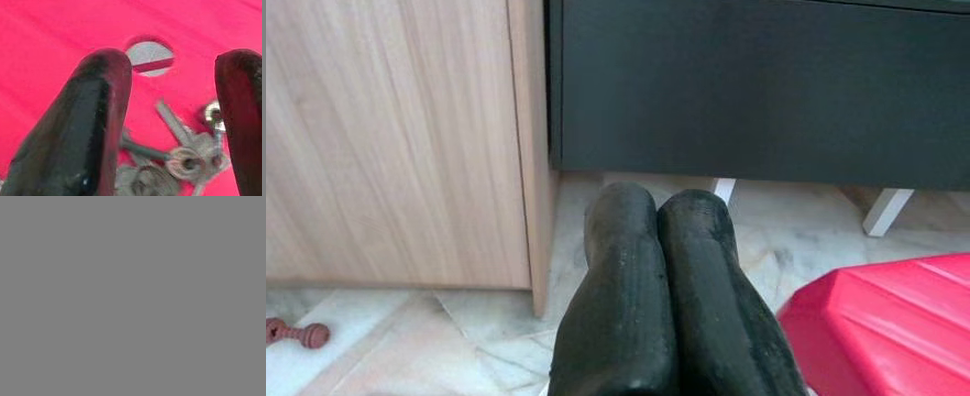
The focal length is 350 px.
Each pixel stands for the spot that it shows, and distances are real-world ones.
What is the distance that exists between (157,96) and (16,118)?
0.280 ft

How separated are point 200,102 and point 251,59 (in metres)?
0.13

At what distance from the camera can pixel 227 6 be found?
23.5 cm

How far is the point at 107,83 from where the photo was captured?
0.07 m

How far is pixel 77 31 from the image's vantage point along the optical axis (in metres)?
0.23

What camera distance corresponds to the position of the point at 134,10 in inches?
9.39

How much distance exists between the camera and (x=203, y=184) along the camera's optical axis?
17.9cm

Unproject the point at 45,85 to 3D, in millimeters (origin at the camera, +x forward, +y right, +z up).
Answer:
(220, -53, 8)

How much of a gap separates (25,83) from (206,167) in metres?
0.12

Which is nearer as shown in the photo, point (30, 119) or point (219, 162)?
point (219, 162)

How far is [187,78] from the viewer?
215mm

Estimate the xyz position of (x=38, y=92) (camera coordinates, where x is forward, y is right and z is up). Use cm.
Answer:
(21.9, -5.7, 0.4)

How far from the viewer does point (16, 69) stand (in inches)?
8.92

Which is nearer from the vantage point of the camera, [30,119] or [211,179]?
[211,179]

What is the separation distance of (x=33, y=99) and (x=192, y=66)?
100 millimetres

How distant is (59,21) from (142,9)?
5.8 centimetres

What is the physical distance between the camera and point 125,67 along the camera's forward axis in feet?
0.30

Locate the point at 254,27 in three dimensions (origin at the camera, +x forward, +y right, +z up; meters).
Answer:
(0.226, 0.083, 0.047)

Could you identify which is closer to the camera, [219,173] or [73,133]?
[73,133]

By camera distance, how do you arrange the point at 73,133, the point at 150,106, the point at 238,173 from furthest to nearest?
the point at 150,106 → the point at 238,173 → the point at 73,133

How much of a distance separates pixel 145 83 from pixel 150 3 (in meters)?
0.06

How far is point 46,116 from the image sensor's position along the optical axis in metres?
0.07

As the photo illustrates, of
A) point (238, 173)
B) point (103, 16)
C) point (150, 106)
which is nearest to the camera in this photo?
point (238, 173)
